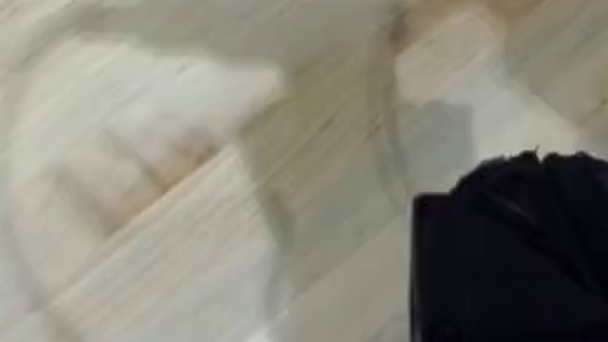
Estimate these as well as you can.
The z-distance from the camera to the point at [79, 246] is 35.2 cm.
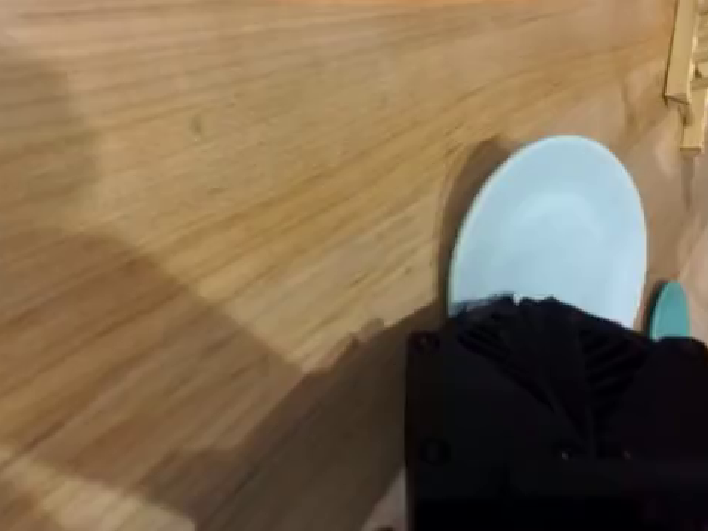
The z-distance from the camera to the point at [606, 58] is 30.9 cm.
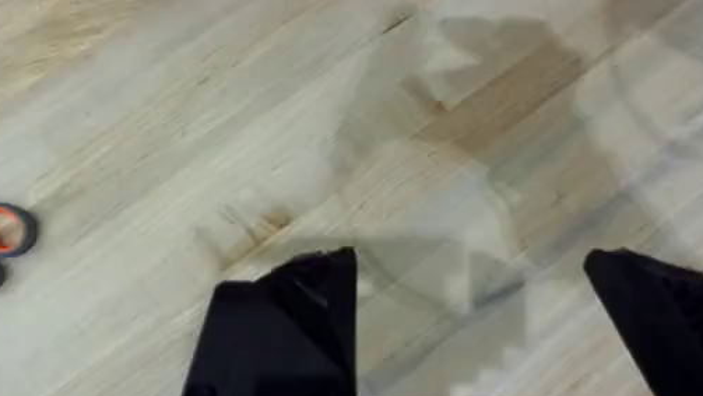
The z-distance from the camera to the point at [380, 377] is 41.0 cm.
